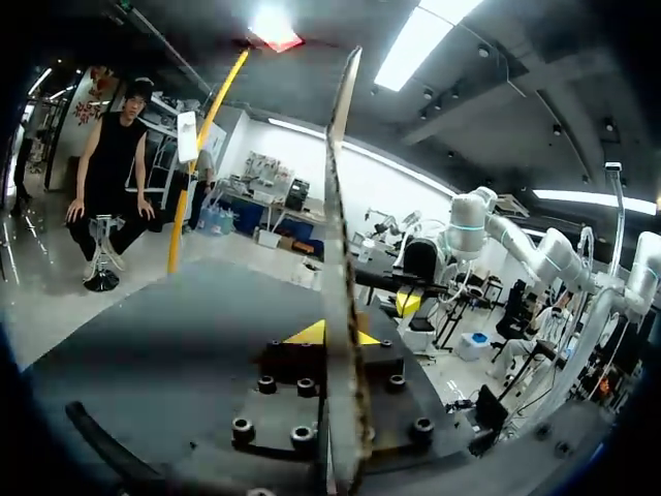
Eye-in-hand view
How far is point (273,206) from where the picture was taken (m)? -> 4.31 m
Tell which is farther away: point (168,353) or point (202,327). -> Point (202,327)
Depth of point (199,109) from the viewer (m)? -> 2.76 m
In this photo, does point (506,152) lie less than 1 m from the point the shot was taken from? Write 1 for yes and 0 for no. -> 0
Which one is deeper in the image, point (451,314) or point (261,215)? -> Point (261,215)
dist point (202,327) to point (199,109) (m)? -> 4.04 m
